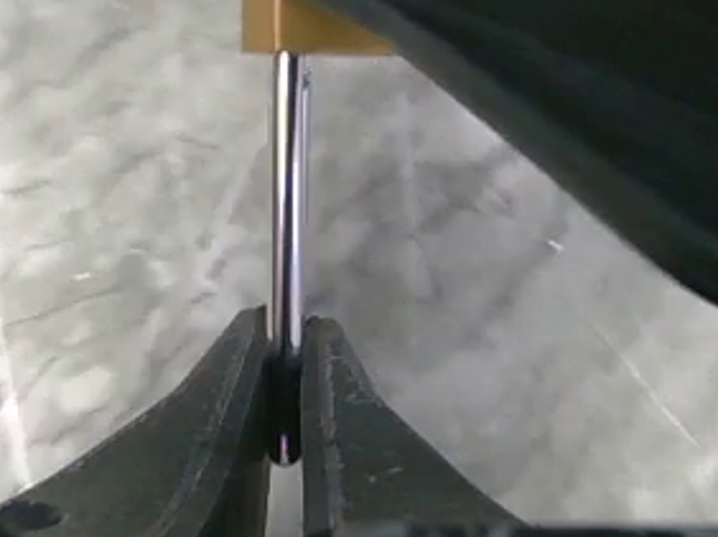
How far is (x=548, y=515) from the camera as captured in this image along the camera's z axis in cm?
18.8

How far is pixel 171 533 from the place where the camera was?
0.072 m

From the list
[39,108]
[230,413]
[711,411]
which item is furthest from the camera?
[711,411]

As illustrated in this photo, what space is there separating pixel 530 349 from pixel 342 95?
59 millimetres

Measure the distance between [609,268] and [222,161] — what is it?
0.076 m

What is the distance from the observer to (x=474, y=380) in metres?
0.184

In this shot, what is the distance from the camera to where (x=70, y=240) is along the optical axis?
0.166 m

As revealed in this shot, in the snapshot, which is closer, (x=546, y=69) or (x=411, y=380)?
(x=546, y=69)

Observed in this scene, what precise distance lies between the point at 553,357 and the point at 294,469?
108 mm

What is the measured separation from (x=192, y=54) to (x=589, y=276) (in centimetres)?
8.4

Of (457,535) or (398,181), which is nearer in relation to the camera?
(457,535)

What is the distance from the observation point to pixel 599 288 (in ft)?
0.627

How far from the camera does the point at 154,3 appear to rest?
170 millimetres

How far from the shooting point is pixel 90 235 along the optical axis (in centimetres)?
16.7

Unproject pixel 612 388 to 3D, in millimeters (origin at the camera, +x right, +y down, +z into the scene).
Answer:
(48, 23, 192)

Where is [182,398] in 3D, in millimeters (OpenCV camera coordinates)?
(-19, 14, 107)

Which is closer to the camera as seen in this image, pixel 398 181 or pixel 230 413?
pixel 230 413

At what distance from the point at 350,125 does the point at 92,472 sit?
10.3cm

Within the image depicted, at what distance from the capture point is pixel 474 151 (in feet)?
0.605

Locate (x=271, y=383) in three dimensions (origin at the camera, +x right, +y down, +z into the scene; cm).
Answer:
(-1.1, 1.4, 12.0)

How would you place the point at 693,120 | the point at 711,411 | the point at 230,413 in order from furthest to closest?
the point at 711,411
the point at 230,413
the point at 693,120

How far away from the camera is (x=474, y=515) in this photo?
0.256 ft
